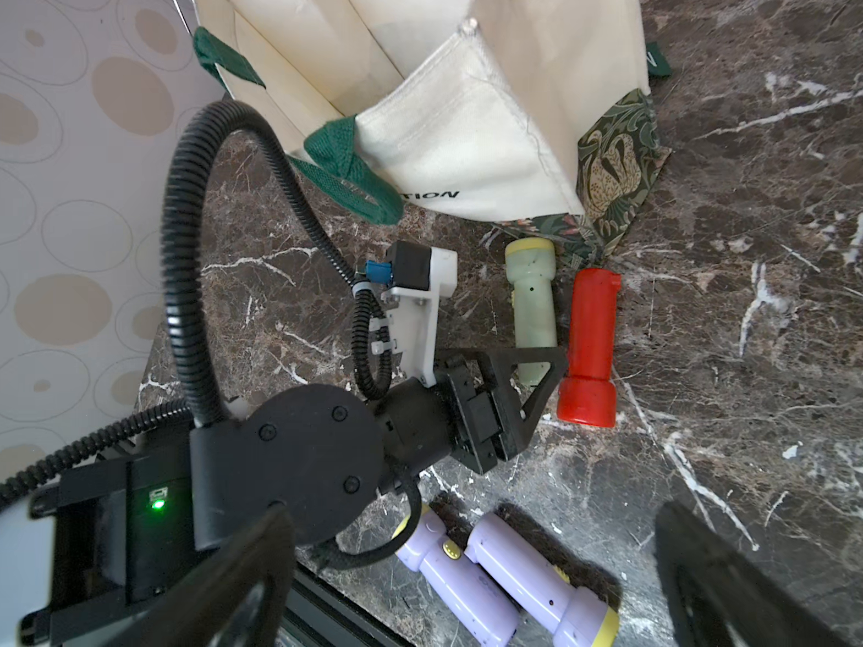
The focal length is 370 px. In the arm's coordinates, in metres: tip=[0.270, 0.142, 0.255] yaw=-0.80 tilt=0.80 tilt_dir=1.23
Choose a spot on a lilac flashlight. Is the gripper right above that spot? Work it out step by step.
Lilac flashlight: at (429, 554)
Spot straight below the gripper: (595, 447)
Error right in the image ≈ -0.139 m
Error up in the image ≈ -0.085 m
Image right, in the arm's axes = (cos(yaw), sin(yaw)) = (cos(-0.80), sin(-0.80)) = (0.697, -0.717)
Image up, in the arm's axes = (-sin(yaw), cos(yaw)) = (0.717, 0.697)
Move = error right · image right + error up · image up = -0.139 · (0.697, -0.717) + (-0.085) · (0.717, 0.697) = (-0.158, 0.040) m
Goal = tip + move = (0.270, 0.142) + (-0.158, 0.040) = (0.112, 0.182) m
Length of the move = √((-0.158)² + 0.040²) = 0.163 m
Lined up (within 0.02 m)? 0.163 ≥ 0.02, so no
